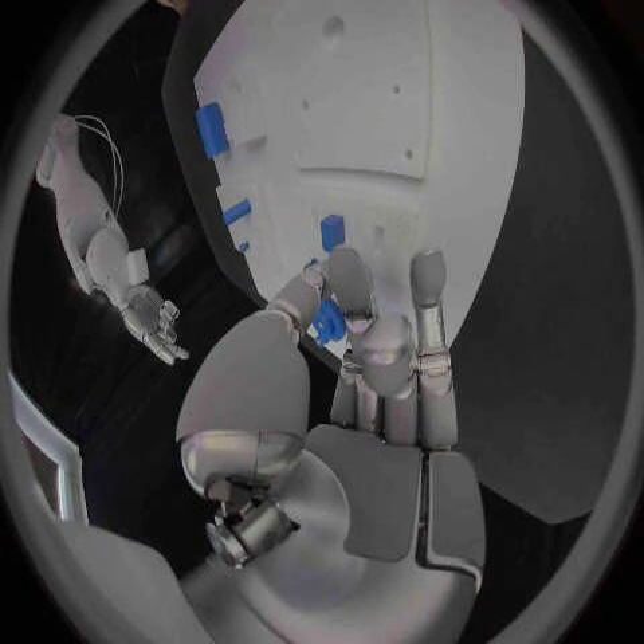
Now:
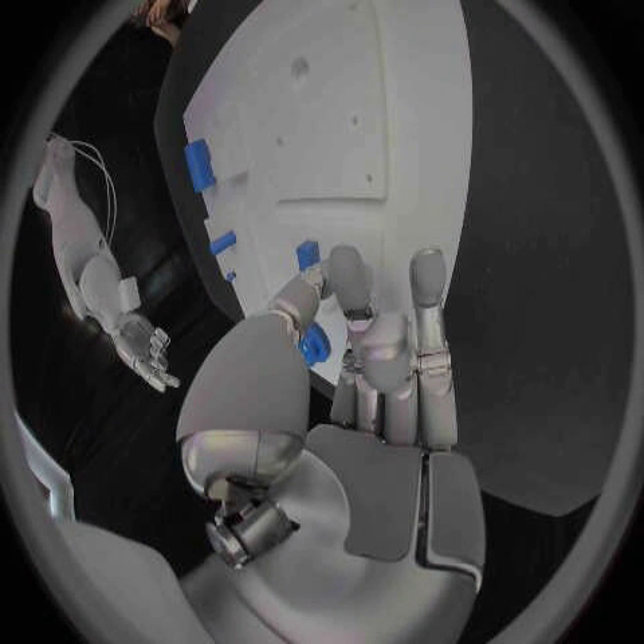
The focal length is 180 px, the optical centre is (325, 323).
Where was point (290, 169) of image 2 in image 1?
[317, 136]
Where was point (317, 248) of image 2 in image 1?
[343, 224]
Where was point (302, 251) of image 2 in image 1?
[326, 225]
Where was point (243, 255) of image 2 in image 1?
[258, 225]
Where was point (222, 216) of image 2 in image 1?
[235, 184]
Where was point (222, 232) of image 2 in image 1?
[235, 201]
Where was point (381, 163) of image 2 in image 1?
[424, 139]
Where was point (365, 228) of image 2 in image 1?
[400, 208]
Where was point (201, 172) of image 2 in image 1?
[214, 137]
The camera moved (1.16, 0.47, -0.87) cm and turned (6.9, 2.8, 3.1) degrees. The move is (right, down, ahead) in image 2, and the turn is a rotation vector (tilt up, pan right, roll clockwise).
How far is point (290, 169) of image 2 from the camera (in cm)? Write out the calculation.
Match in image 1: (317, 136)
Lens distortion: too large to triangulate
Estimated depth ≈ 12.7 cm
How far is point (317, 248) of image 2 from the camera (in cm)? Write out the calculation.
Match in image 1: (343, 224)
Lens distortion: too large to triangulate
Estimated depth ≈ 15.0 cm
